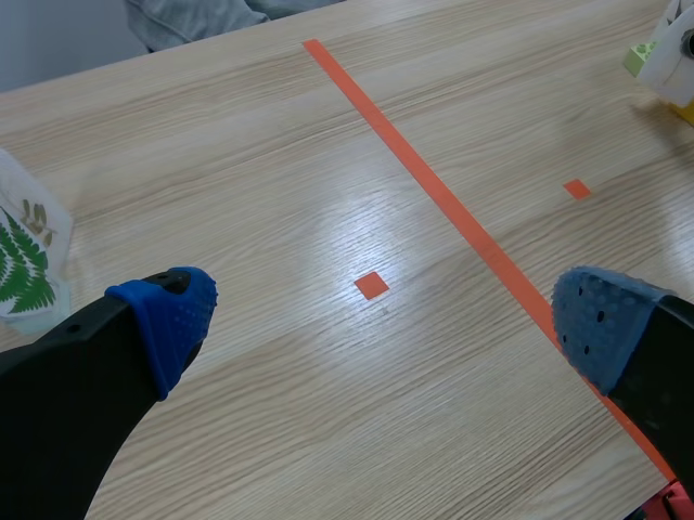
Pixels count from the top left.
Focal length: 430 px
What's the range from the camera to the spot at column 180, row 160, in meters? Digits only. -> 0.388
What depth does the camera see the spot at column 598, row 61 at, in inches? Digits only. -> 18.2
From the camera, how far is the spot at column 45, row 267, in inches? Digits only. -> 11.6
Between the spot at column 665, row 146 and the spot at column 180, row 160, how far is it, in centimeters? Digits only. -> 45.4
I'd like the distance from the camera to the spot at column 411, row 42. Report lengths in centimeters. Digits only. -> 47.7
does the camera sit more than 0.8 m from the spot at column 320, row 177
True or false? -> false
